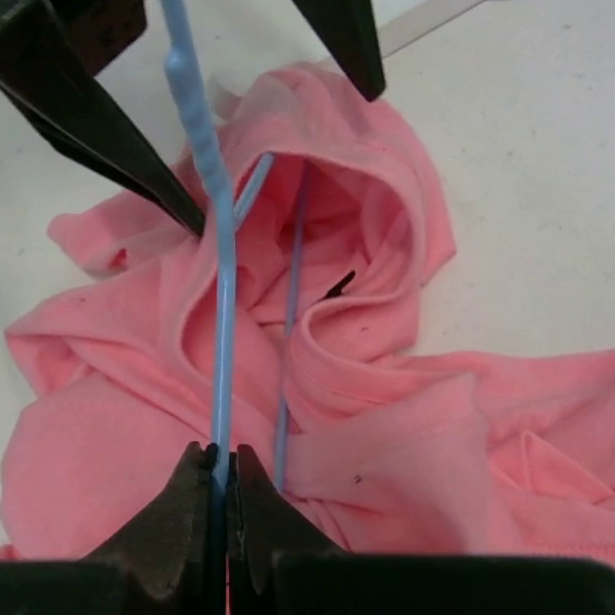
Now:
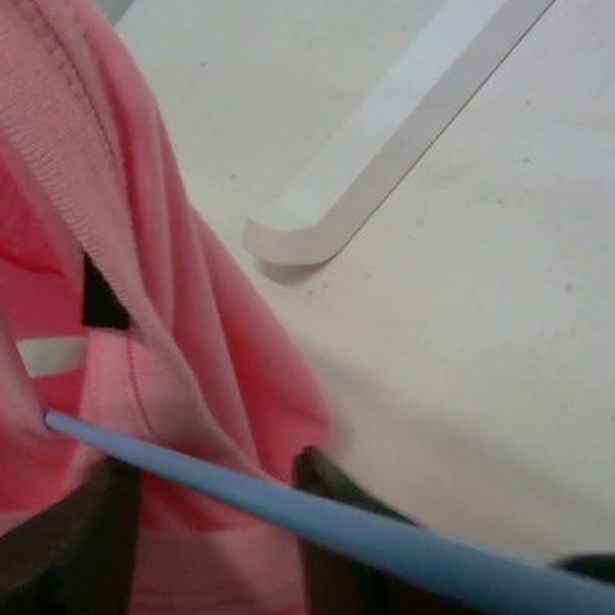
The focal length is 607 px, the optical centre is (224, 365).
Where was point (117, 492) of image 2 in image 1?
on the gripper
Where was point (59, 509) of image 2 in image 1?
on the gripper
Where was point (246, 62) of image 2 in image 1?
out of view
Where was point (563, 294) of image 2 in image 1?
hidden
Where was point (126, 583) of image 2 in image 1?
on the gripper
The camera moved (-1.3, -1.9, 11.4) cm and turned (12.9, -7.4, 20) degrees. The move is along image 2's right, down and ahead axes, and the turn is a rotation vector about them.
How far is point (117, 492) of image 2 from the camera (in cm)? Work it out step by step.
Same point in image 1: it moves with the camera, so can't triangulate
Depth by eye ≈ 11.0 cm
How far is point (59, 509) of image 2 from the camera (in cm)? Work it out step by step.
Same point in image 1: it moves with the camera, so can't triangulate
Depth by eye ≈ 10.1 cm
